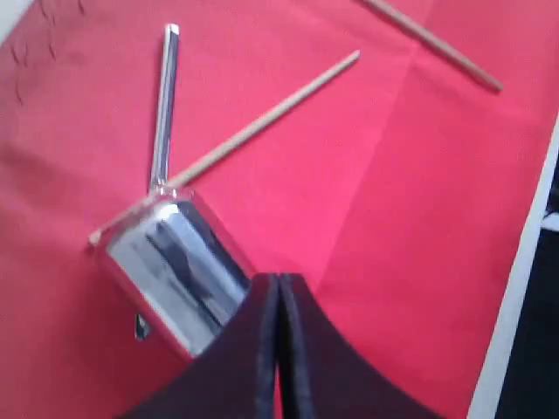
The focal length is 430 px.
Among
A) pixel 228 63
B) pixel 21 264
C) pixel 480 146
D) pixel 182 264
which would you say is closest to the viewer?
pixel 182 264

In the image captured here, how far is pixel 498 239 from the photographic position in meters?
0.345

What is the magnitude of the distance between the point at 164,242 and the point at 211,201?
0.075 metres

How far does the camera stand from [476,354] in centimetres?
33.0

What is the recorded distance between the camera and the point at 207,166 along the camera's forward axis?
287 mm

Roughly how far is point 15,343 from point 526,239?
369 mm

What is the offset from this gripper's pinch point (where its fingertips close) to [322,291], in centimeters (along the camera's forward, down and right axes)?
(18.1, 3.9, 3.0)

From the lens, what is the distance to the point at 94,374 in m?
0.255

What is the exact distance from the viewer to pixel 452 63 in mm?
350

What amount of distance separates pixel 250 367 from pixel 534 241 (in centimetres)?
35.5

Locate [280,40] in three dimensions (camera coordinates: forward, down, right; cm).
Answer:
(31.4, -10.9, 0.2)

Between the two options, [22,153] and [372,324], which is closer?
[22,153]

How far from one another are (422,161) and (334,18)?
128 mm

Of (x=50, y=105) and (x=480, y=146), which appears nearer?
(x=50, y=105)

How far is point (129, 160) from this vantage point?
0.901 ft

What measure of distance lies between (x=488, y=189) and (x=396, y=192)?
0.082 meters

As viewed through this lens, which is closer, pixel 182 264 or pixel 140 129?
pixel 182 264

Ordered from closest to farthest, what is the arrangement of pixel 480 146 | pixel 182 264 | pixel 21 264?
pixel 182 264
pixel 21 264
pixel 480 146

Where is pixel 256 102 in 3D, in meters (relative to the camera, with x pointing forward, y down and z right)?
(0.303, -0.062, -0.015)

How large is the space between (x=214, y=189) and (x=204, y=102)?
60 mm

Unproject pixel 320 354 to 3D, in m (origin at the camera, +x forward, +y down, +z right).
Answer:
(0.077, 0.029, 0.008)

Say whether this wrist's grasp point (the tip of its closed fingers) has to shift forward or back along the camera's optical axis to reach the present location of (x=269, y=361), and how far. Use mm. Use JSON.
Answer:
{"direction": "back", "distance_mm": 42}

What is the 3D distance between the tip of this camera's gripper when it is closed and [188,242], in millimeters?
110

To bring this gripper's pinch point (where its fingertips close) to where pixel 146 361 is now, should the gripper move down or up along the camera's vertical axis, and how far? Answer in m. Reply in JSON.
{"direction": "down", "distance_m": 0.073}

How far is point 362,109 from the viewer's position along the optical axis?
1.066 ft

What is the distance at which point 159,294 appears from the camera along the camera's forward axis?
8.46 inches

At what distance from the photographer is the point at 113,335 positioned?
0.260 meters
